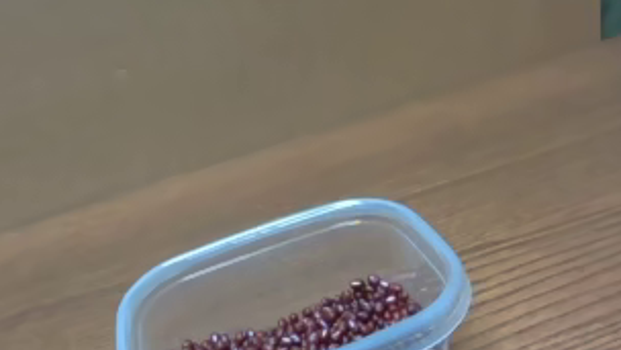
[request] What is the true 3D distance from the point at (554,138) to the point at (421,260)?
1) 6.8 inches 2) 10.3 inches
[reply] 2
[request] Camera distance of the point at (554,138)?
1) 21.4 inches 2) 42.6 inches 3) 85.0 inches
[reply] 1
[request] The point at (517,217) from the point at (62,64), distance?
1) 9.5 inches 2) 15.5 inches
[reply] 2
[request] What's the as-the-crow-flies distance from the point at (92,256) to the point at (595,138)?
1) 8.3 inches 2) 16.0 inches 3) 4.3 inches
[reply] 2
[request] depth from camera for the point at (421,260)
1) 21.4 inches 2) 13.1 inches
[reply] 2
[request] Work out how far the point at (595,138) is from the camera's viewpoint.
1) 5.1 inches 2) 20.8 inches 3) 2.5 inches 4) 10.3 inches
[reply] 2
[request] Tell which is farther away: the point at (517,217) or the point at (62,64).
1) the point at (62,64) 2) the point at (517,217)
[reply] 1
